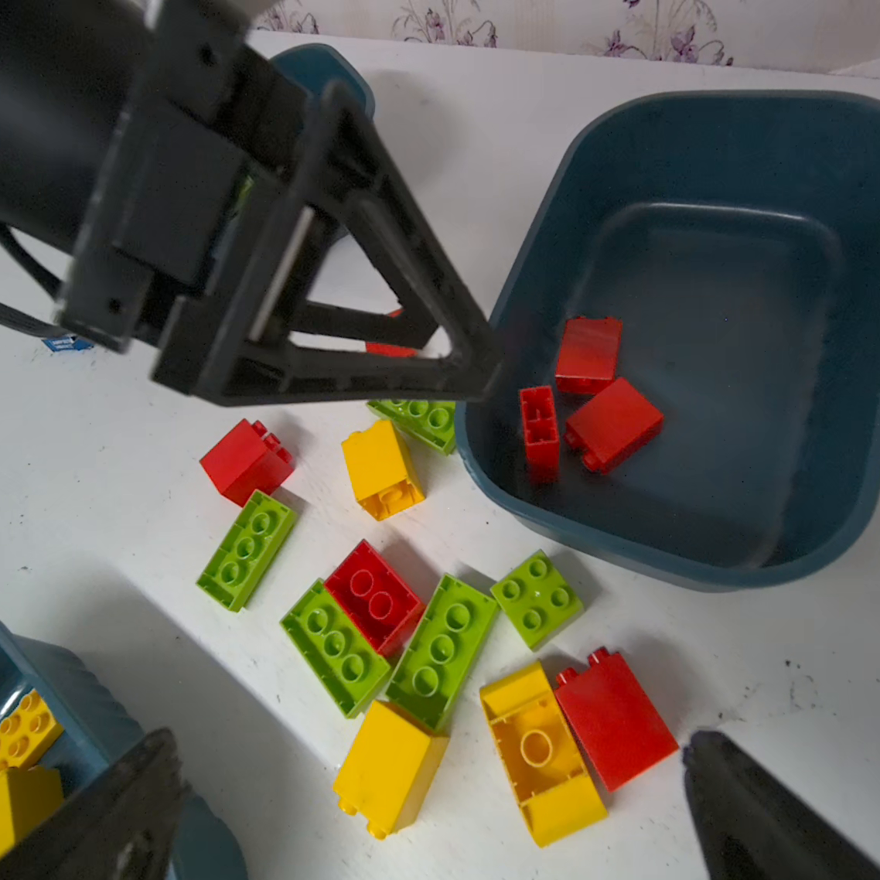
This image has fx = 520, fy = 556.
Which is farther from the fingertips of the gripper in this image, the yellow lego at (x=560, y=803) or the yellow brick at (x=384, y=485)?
The yellow brick.
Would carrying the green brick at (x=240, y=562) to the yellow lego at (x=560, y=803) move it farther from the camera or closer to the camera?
Closer.
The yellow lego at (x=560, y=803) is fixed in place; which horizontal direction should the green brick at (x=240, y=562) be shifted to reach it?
Right.
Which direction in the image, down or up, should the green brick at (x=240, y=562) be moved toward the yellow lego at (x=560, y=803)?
Down.
